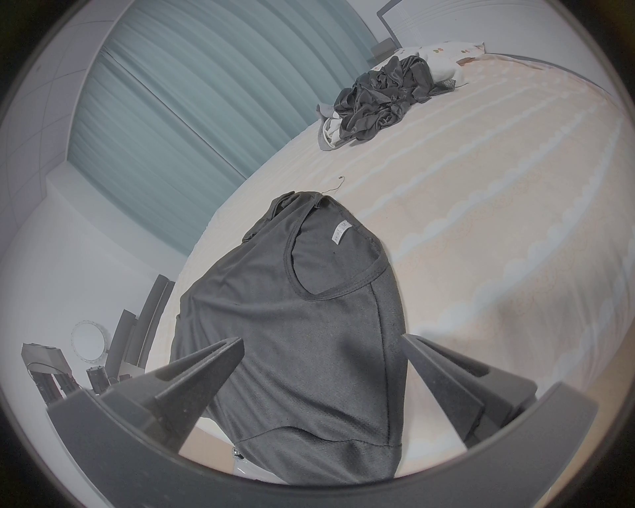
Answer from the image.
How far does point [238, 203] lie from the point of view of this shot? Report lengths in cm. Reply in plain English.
80.9cm, roughly.

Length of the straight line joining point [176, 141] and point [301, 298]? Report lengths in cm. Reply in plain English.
200.3cm

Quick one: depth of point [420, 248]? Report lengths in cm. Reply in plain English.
That's 14.2cm.

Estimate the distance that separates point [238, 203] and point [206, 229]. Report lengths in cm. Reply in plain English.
approx 61.5cm

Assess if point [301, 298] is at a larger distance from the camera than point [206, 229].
nope

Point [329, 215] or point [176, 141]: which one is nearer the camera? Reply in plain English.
Should be point [329, 215].

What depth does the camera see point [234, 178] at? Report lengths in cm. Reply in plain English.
I'd say 155.7cm.

